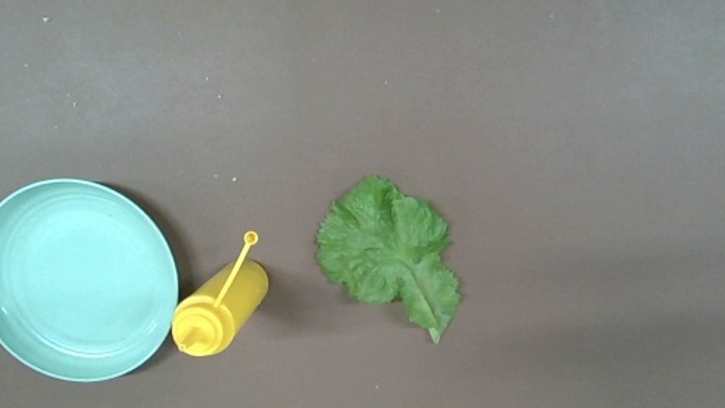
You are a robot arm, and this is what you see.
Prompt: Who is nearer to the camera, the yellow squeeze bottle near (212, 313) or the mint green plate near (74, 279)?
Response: the yellow squeeze bottle

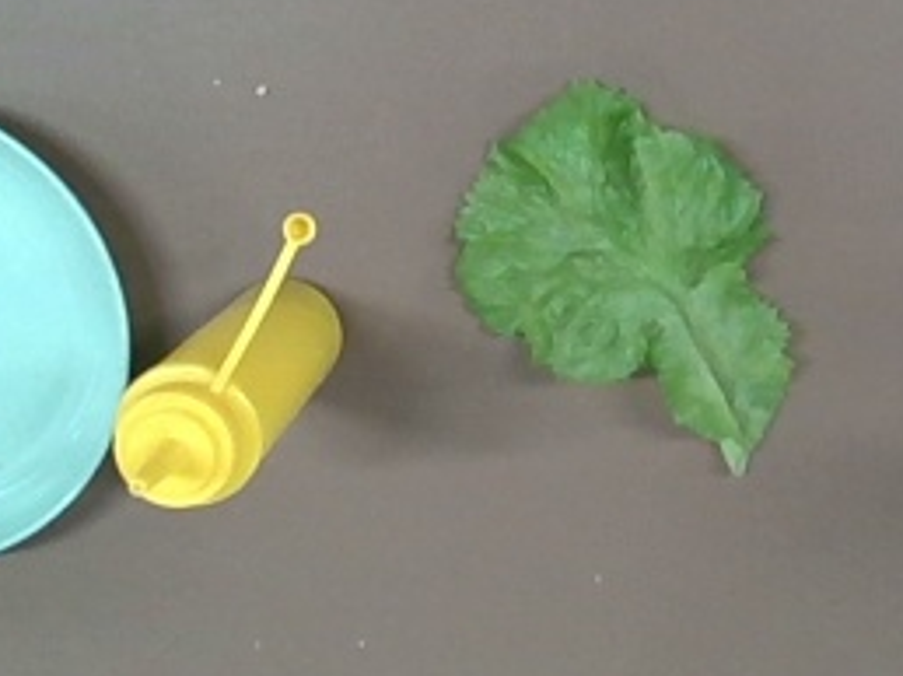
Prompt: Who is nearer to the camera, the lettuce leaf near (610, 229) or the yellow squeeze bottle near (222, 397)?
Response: the yellow squeeze bottle

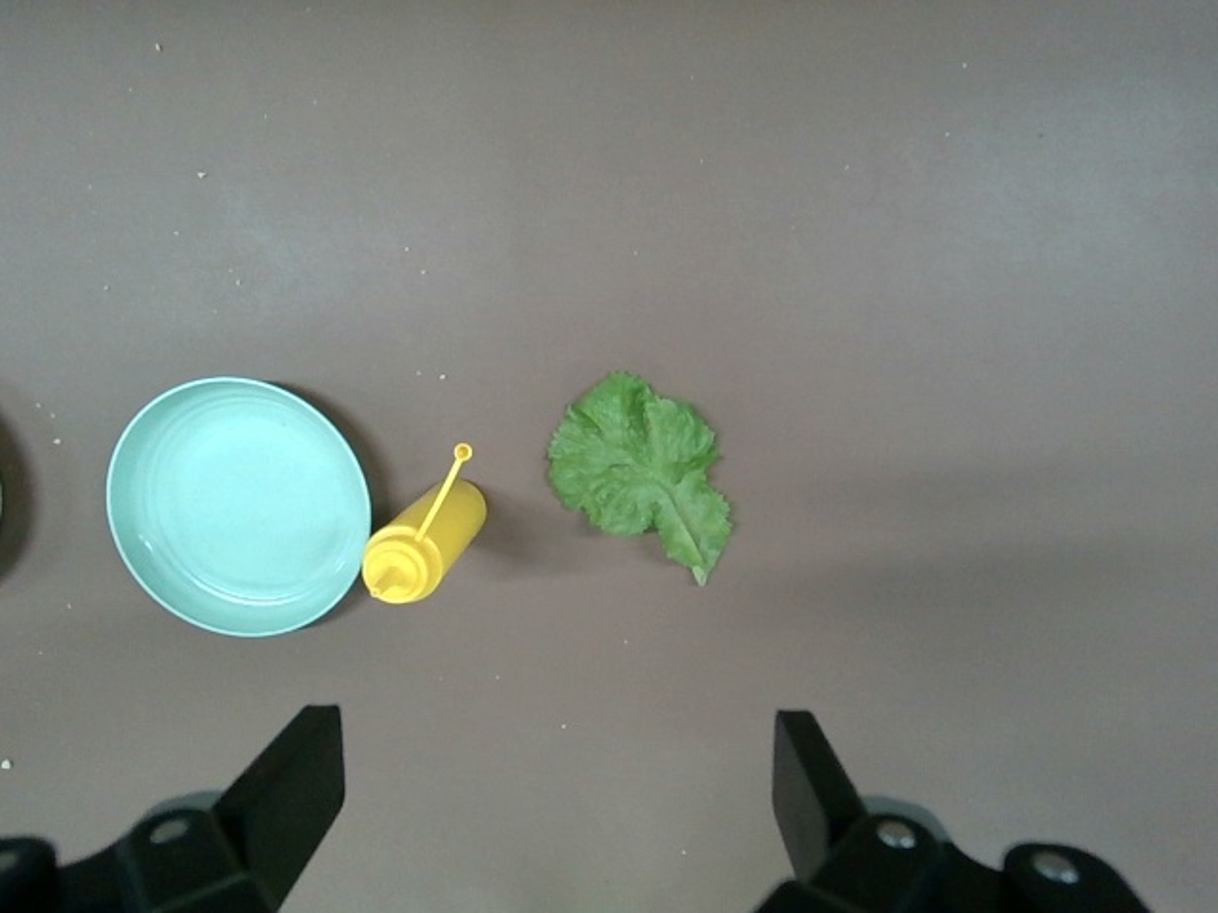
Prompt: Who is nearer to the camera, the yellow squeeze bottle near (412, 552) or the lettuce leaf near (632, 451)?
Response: the yellow squeeze bottle

